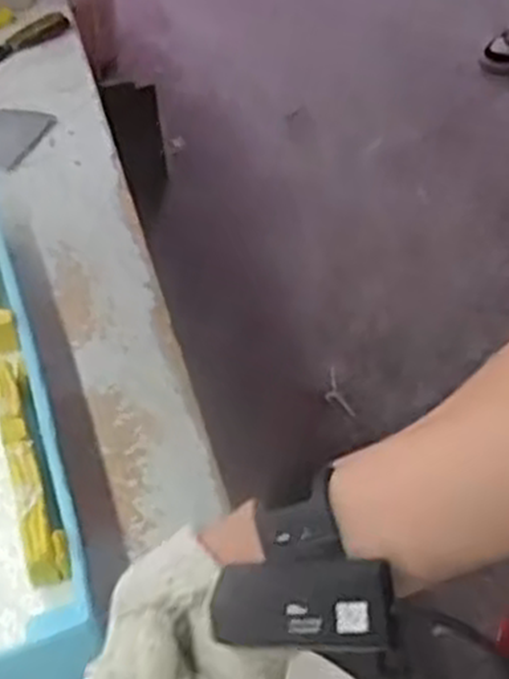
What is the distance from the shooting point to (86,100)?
106.0 cm

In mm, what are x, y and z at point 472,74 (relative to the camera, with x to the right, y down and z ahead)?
(580, -706, 2514)

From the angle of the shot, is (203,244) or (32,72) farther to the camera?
(203,244)

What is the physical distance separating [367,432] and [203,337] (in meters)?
0.354

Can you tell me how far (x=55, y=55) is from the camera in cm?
111.5

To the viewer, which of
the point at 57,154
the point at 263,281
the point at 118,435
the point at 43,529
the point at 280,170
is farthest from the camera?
the point at 280,170

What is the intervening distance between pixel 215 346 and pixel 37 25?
30.10 inches

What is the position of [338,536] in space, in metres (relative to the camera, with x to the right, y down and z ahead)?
(0.035, 0.083, 0.402)

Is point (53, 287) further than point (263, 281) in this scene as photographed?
No

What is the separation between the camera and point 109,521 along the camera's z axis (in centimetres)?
71.7

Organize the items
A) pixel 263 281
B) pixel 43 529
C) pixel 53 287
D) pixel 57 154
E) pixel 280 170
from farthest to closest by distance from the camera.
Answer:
pixel 280 170 → pixel 263 281 → pixel 57 154 → pixel 53 287 → pixel 43 529

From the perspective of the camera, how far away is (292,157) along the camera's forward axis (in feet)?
7.230

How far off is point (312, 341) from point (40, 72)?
0.886 m

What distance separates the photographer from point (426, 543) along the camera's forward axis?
0.389 m

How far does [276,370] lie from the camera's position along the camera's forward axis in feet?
5.897

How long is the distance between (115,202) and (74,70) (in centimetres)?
23.9

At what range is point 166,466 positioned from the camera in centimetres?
75.3

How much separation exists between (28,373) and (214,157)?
1510 mm

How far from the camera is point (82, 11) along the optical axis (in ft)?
7.146

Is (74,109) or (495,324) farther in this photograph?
(495,324)

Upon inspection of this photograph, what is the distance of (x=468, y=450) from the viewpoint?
380 mm

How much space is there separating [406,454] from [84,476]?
0.404 metres

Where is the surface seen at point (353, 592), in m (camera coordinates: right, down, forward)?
(0.037, 0.096, 0.364)
